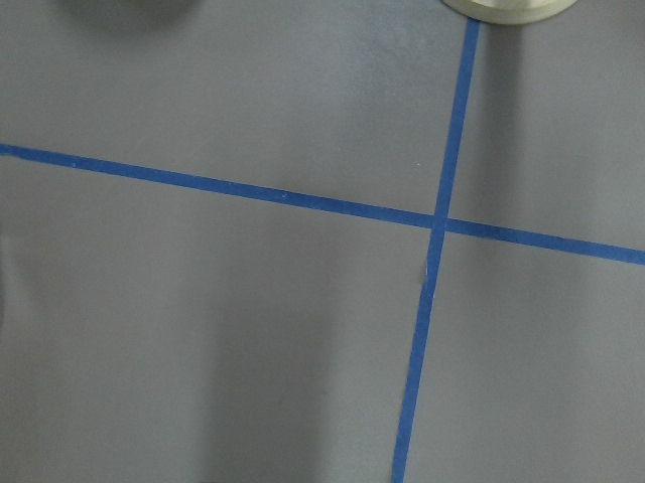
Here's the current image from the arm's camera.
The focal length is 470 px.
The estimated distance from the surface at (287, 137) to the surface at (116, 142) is 13.6 cm.
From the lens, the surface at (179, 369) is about 35.4 cm away.
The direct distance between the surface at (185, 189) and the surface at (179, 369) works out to 13.8 cm.
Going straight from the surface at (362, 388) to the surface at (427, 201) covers 14.7 cm.
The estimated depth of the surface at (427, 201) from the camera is 34.9 cm.
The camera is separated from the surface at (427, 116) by 35.2 cm.
